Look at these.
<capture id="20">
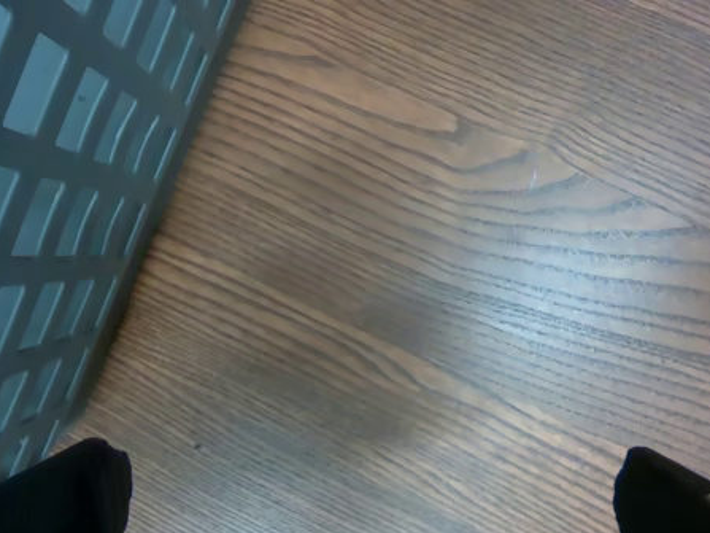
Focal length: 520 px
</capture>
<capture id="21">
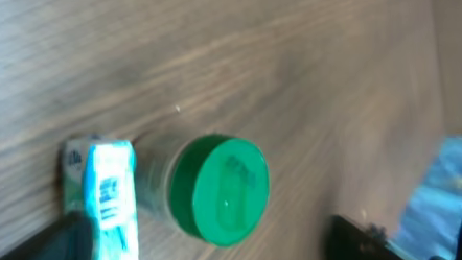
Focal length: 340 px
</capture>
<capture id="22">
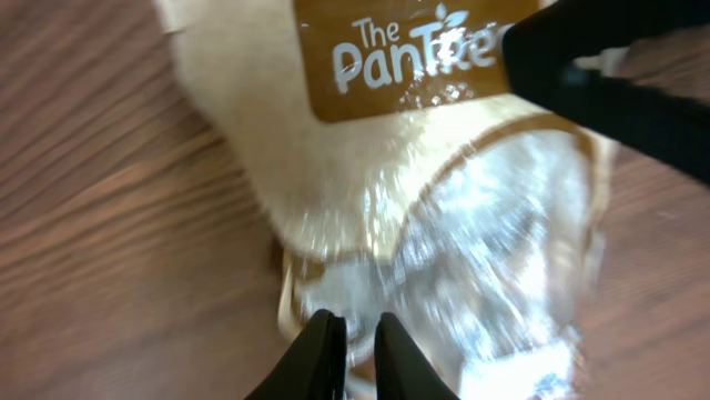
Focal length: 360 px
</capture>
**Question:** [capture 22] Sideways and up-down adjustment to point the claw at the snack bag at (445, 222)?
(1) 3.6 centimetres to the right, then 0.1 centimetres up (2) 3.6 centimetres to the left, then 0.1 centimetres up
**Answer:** (1) 3.6 centimetres to the right, then 0.1 centimetres up

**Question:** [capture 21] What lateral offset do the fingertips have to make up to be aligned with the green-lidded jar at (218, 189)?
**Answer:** 0.8 centimetres to the right

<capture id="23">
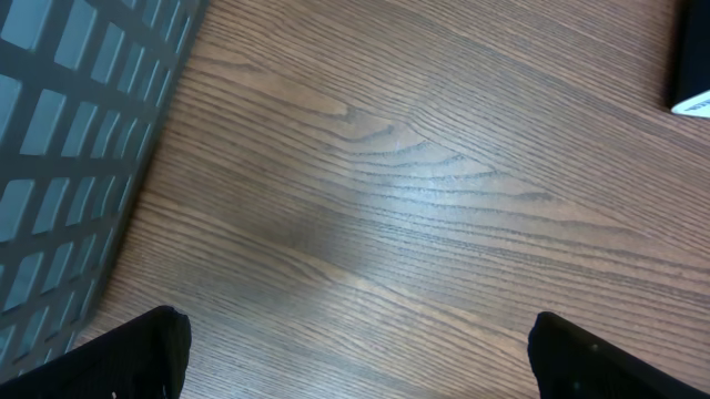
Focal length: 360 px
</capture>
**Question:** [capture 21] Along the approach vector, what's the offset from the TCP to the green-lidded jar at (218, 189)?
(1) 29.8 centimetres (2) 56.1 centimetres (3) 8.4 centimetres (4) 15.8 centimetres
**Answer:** (3) 8.4 centimetres

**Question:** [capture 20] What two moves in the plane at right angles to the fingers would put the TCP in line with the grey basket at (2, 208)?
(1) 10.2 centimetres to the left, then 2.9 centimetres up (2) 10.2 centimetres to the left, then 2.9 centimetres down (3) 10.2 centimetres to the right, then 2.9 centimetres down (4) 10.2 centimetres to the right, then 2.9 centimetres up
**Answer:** (1) 10.2 centimetres to the left, then 2.9 centimetres up

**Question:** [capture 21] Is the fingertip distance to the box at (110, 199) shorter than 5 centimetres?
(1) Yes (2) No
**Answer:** (2) No

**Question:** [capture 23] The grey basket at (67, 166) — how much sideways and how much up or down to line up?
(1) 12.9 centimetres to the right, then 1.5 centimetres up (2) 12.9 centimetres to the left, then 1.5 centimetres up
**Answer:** (2) 12.9 centimetres to the left, then 1.5 centimetres up

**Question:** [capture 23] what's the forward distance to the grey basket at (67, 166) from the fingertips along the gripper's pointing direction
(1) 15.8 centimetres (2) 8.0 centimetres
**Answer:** (2) 8.0 centimetres

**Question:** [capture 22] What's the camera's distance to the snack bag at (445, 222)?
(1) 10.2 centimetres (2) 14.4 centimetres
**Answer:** (2) 14.4 centimetres

